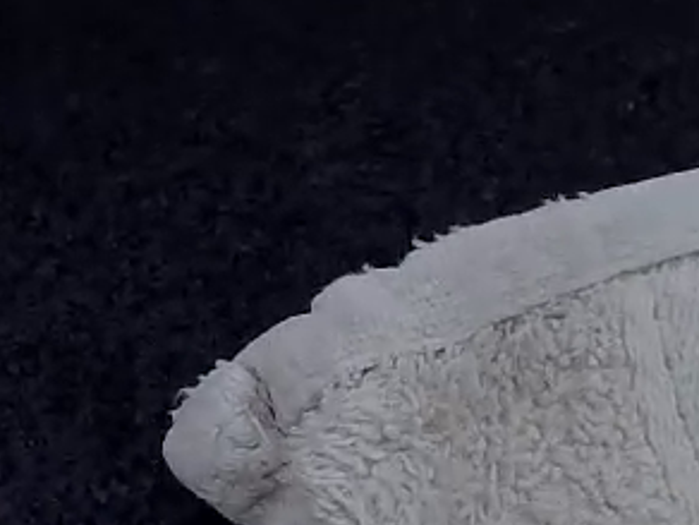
<question>Estimate the distance between the camera and the point at (618, 322). No need to be exact.</question>
<answer>~142 mm</answer>
<question>Measure how far the point at (535, 320) and the point at (288, 490) are from each other. No need to be exact.</question>
<answer>~34 mm</answer>
<question>Can you tell how far the point at (300, 41) is from the camera? No need to be exact.</question>
<answer>~164 mm</answer>
